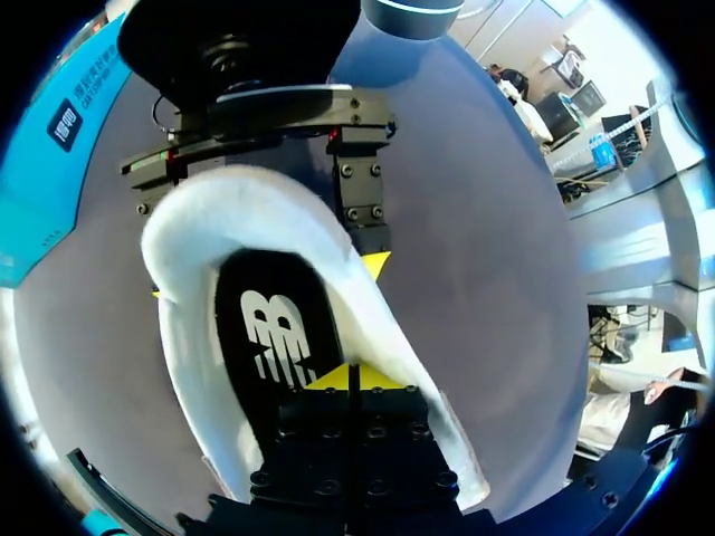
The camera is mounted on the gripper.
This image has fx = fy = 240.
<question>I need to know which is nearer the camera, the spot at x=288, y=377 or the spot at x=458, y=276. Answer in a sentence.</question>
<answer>The nearer to the camera, of the spot at x=288, y=377 and the spot at x=458, y=276, is the spot at x=288, y=377.</answer>
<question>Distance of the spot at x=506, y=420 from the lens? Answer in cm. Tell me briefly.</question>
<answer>The depth of the spot at x=506, y=420 is 17.8 centimetres.</answer>
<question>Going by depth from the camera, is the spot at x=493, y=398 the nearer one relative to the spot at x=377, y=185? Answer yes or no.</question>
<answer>No</answer>
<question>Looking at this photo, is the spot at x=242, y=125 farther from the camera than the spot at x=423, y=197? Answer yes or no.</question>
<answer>No</answer>
